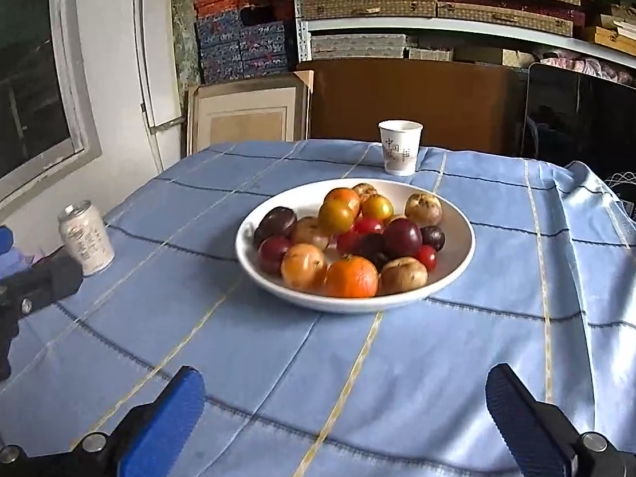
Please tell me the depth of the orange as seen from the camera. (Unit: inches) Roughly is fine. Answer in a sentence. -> In this image, the depth of the orange is roughly 12 in.
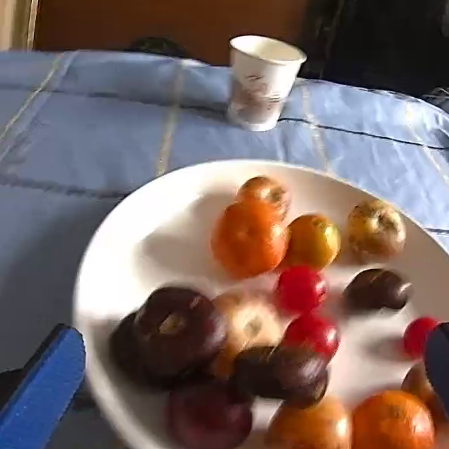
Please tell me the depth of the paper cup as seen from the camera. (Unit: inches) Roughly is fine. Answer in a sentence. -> In this image, the depth of the paper cup is roughly 15 in.
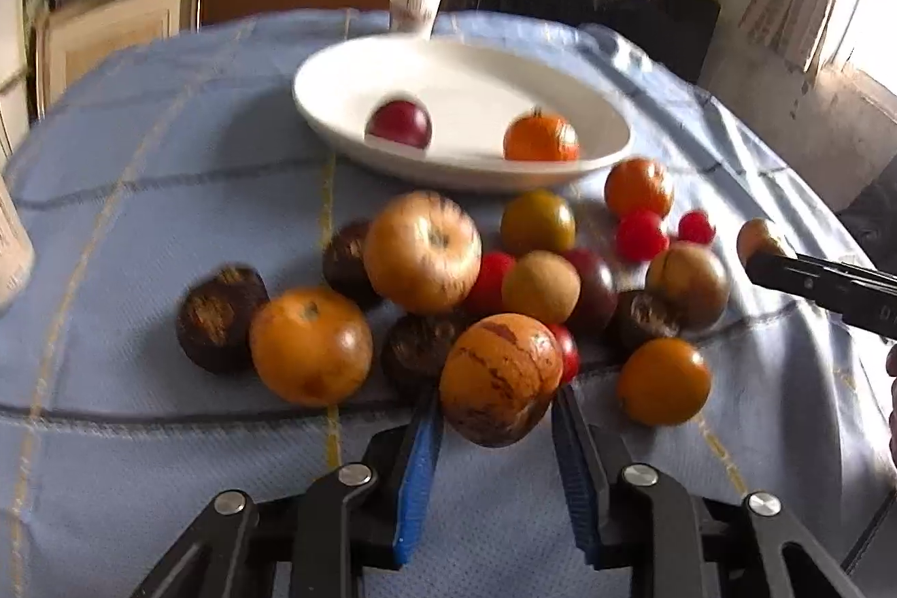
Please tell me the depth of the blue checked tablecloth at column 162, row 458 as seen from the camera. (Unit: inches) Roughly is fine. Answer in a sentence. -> In this image, the depth of the blue checked tablecloth is roughly 4 in.
